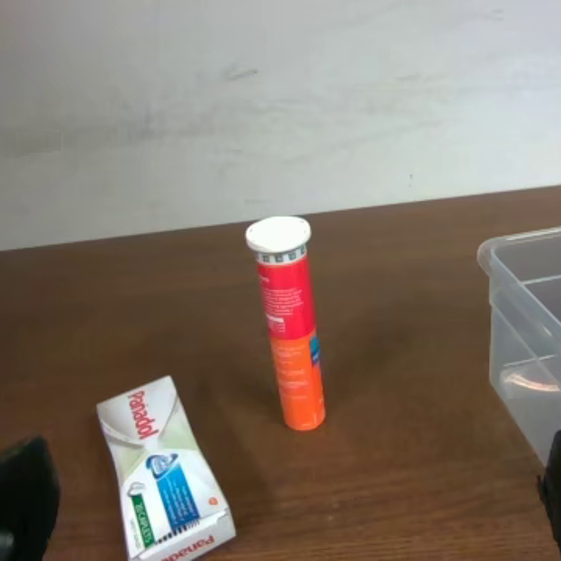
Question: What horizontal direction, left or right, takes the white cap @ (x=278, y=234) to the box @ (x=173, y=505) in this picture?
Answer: Left

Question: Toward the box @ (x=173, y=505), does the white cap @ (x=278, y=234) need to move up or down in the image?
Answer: Down

